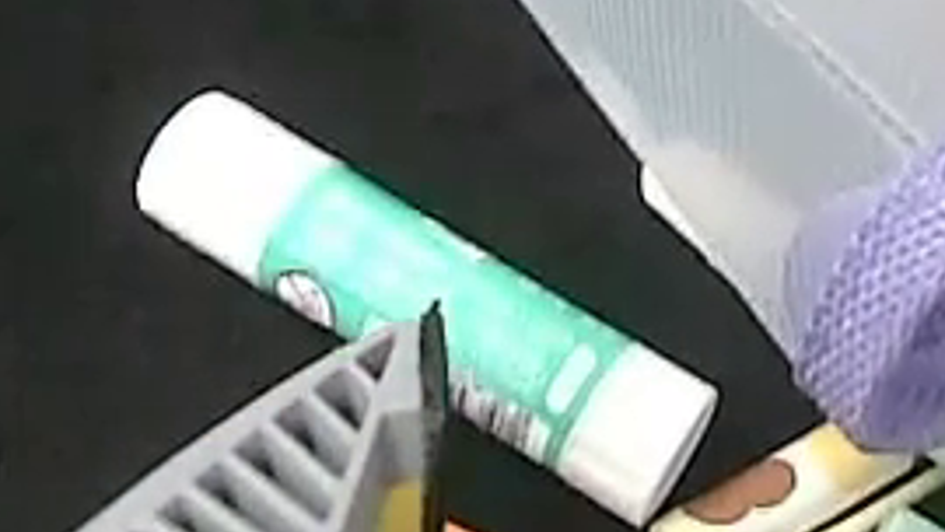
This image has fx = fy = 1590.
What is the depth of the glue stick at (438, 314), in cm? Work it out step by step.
Actual size ≈ 7.9 cm
Opposite edges: (156, 144), (683, 462)
Size in pixels = √((683 − 156)² + (462 − 144)²) = 616 px
Distance = focal length × actual size ÷ size in pixels = 1590 × 7.9 ÷ 616 = 20.4 cm
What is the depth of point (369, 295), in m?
0.198
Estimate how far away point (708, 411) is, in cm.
20.0
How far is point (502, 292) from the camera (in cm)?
19.9
